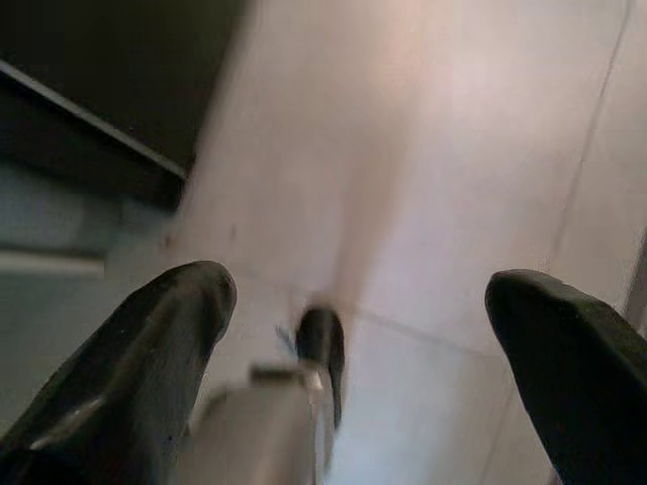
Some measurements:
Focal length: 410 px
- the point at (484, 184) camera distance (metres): 0.636
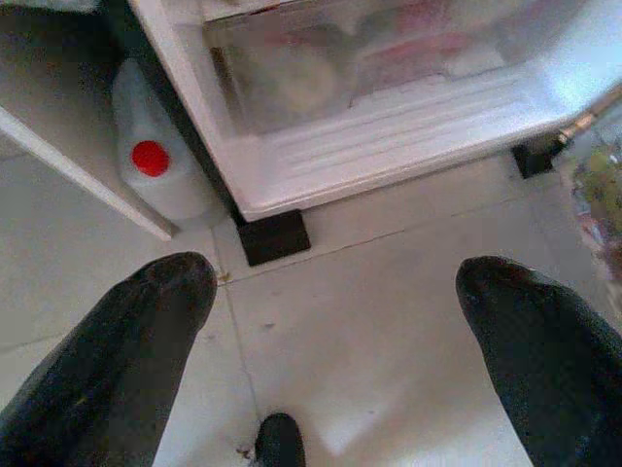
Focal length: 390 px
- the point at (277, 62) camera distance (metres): 0.521
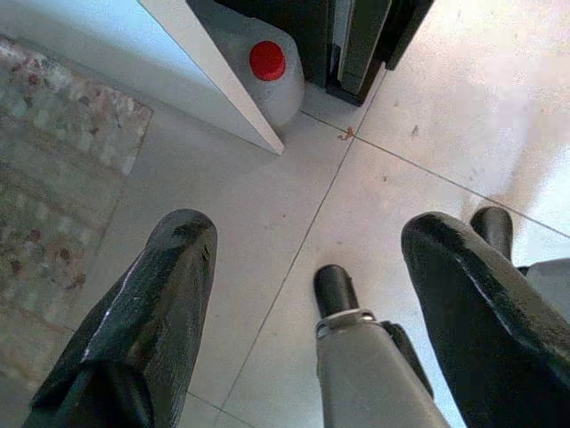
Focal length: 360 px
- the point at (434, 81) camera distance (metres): 0.643
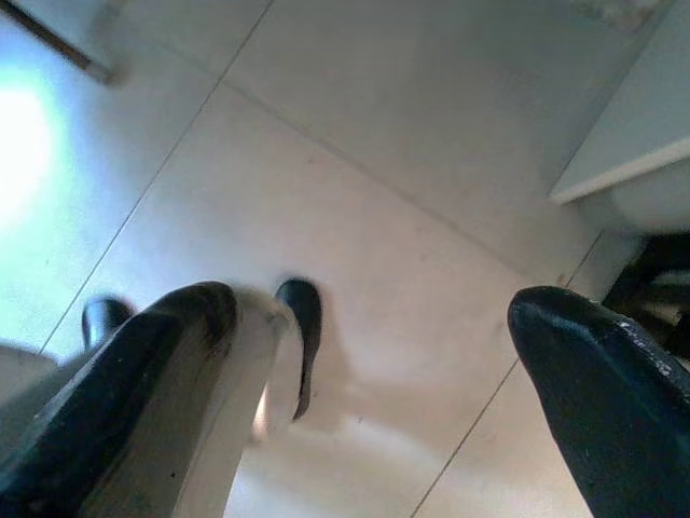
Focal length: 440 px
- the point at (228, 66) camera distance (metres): 0.642
